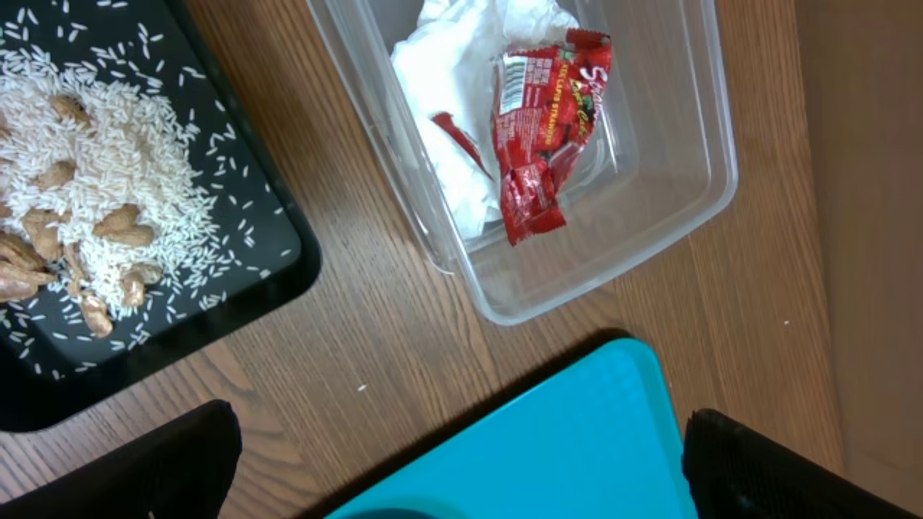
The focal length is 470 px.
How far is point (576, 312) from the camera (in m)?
0.395
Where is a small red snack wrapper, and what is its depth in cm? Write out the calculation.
Location: (553, 78)
Opposite edges: (540, 232), (555, 46)
Size in pixels = sqrt((555 - 540)^2 + (232 - 46)^2) = 187 px
Physical size: about 11.2 cm
Depth = focal length * physical size / size in pixels = 470 * 11.2 / 187 = 28.1 cm
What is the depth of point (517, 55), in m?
0.257
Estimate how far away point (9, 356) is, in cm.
25.8
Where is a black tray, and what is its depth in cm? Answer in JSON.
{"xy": [97, 368], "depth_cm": 27.5}
